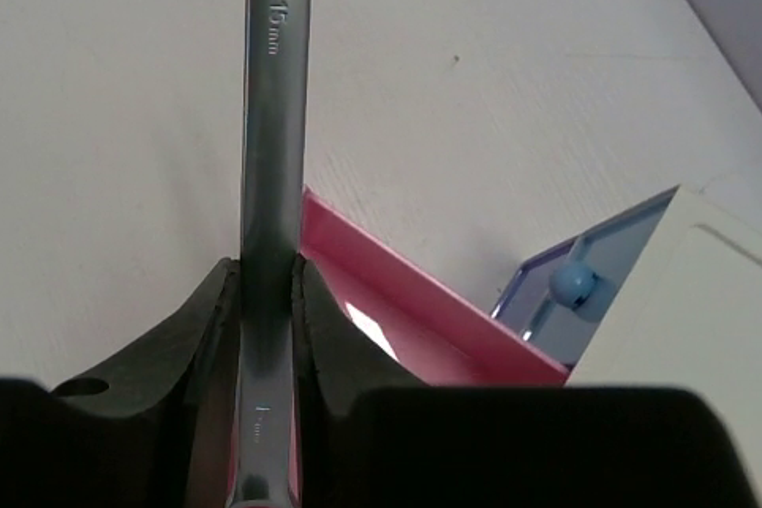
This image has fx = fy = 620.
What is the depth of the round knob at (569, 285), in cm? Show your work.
Physical size ≈ 1.9 cm
Opposite edges: (555, 301), (588, 267)
Size in the image = √((588 − 555)² + (301 − 267)²) = 47 px
Distance = focal length × physical size ÷ size in the image = 620 × 1.9 ÷ 47 = 25.1 cm
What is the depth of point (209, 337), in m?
0.094
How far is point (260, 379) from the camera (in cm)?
14.0
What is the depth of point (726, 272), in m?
0.212
